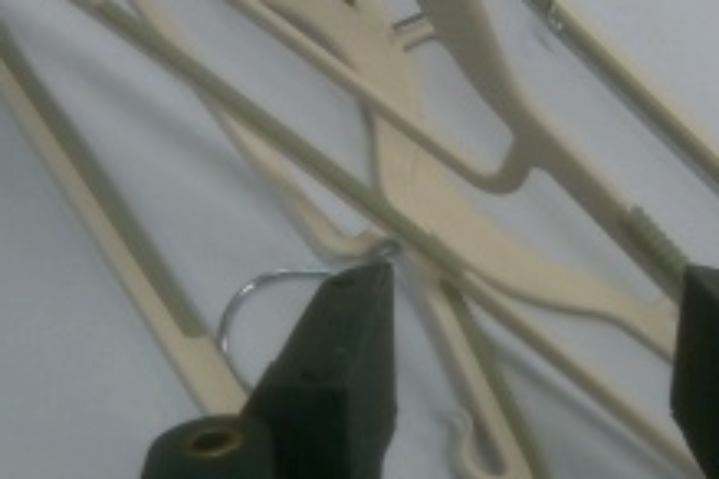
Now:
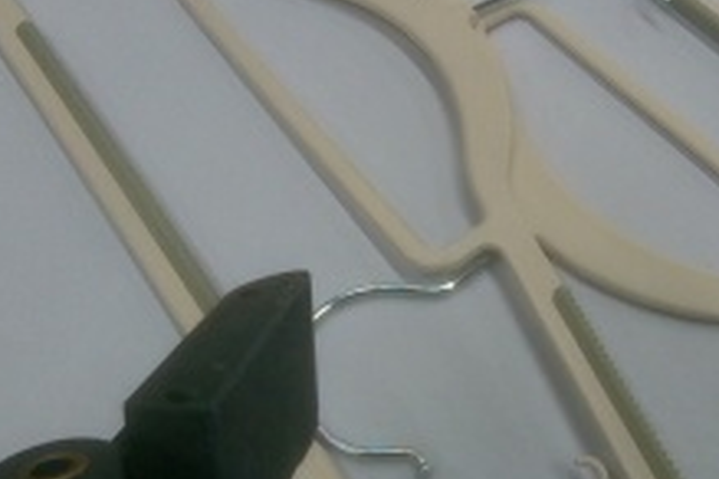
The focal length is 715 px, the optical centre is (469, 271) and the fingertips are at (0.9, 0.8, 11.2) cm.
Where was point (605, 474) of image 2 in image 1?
[471, 421]
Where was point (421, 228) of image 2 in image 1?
[338, 221]
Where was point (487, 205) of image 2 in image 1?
[393, 203]
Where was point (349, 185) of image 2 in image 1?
[278, 181]
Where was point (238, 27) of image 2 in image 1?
[181, 29]
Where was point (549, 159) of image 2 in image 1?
[449, 166]
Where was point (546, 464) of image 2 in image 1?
[427, 413]
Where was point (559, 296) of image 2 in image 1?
[446, 283]
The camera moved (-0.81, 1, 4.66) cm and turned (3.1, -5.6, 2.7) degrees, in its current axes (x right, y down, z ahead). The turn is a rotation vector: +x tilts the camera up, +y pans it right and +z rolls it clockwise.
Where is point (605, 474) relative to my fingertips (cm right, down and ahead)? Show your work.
Match in image 1: (471, 421)
Lens distortion: small
Corrected for the turn = (471, 421) rotated by (-3.1, 5.6, -2.7) degrees = (550, 461)
Disparity in x = 550 − 605 = -55 px
Pixels from centre = 550 − 469 = 81 px
Depth = (focal length × move right − pixels from centre × move ahead) ÷ disparity = (715 × (-0.81) − 81 × 4.66) ÷ (-55) = (-579.15 − 377.46) ÷ (-55) = -956.61 ÷ (-55) = 17.4 cm
Right of the camera = (x − centre x) × depth ÷ focal length = (605 − 469) × 17.4 ÷ 715 = 3.3 cm
Down from the camera = (y − centre y) × depth ÷ focal length = (474 − 271) × 17.4 ÷ 715 = 4.9 cm
From the fingertips = (right, down, depth) − fingertips = (3.3, 4.9, 17.4) − (0.9, 0.8, 11.2) = (2.4, 4.1, 6.2) cm
Would closing now pinch that exact spot? no
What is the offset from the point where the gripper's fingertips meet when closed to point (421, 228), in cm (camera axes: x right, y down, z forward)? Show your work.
Match in image 1: (338, 221)
Lens distortion: small
Corrected for the turn = (338, 221) rotated by (-3.1, 5.6, -2.7) degrees = (408, 265)
Disparity in y = 265 − 228 = 37 px
Pixels from centre = 265 − 271 = -6 px
Depth = (focal length × move down − pixels from centre × move ahead) ÷ disparity = (715 × 1 − (-6) × 4.66) ÷ 37 = (715 − (-27.96)) ÷ 37 = 742.96 ÷ 37 = 20.1 cm
Right of the camera = (x − centre x) × depth ÷ focal length = (421 − 469) × 20.1 ÷ 715 = -1.3 cm
Down from the camera = (y − centre y) × depth ÷ focal length = (228 − 271) × 20.1 ÷ 715 = -1.2 cm
From the fingertips = (right, down, depth) − fingertips = (-1.3, -1.2, 20.1) − (0.9, 0.8, 11.2) = (-2.2, -2.0, 8.9) cm
Would closing now pinch that exact spot? no
